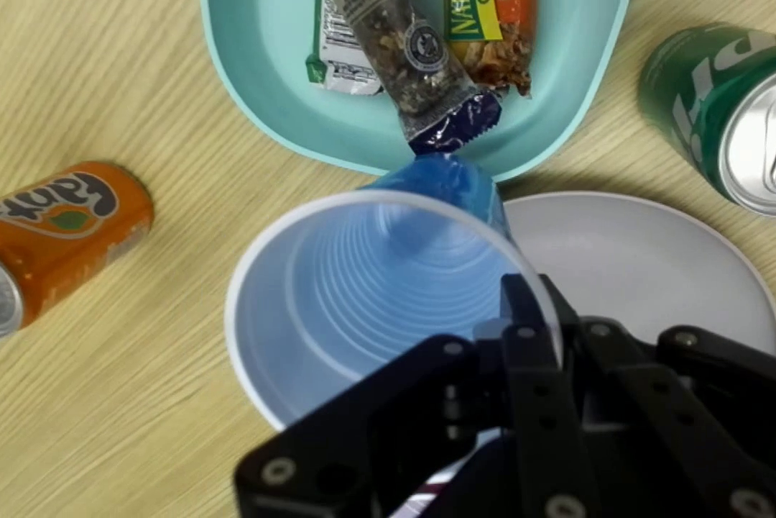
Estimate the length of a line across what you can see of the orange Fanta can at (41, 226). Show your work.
Physical size ≈ 5.8 cm
Endpoints: (24, 187), (70, 292)
Size in the image = sqrt((70 - 24)^2 + (292 - 187)^2) = 115 px
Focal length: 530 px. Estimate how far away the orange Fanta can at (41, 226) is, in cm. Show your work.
Depth = focal length * physical size / size in the image = 530 * 5.8 / 115 = 26.7 cm
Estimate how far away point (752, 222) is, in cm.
29.2
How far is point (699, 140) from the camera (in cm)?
19.2
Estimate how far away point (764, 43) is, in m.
0.193
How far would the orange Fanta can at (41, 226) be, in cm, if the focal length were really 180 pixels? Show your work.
Depth = focal length * physical size / size in the image = 180 * 5.8 / 115 = 9.1 cm
